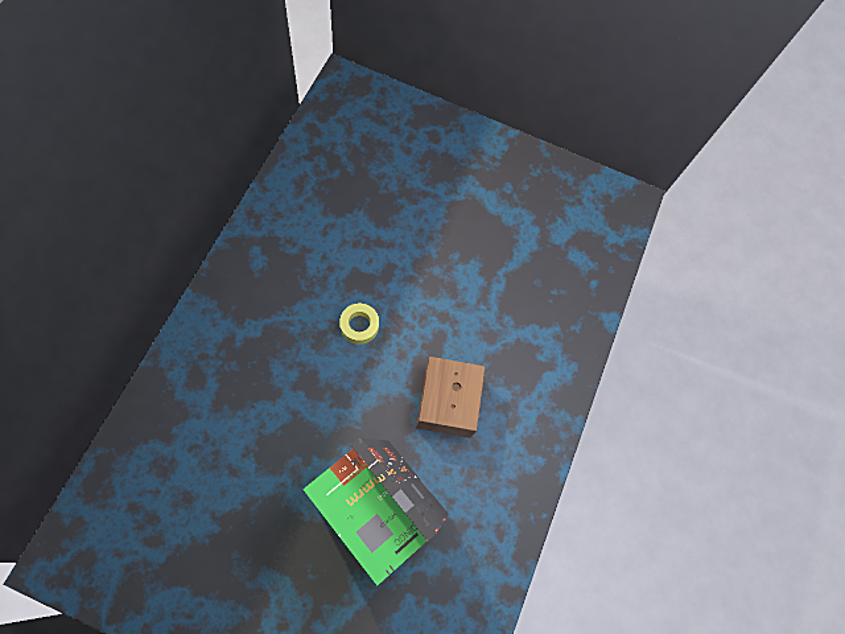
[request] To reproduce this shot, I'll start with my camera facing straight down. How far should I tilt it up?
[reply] about 21°
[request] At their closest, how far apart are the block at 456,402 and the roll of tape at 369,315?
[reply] about 3 inches
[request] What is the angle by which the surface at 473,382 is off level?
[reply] about 0°
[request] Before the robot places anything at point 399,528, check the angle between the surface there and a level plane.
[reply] about 0°
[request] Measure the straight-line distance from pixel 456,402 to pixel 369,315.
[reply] about 7 inches
